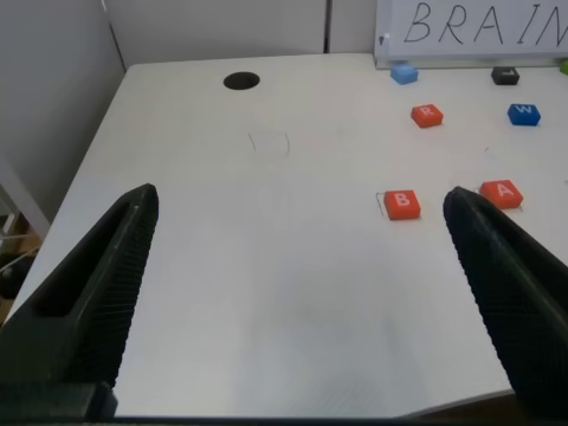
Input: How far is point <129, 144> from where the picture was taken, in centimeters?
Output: Around 49.9 centimeters
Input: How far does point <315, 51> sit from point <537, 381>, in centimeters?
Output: Around 66.1 centimeters
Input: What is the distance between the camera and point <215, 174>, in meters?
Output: Around 0.455 meters
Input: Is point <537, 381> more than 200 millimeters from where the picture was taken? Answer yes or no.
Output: No
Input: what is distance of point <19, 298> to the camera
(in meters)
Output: Around 0.342 meters
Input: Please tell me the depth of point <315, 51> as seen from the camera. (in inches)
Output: Around 26.1 inches
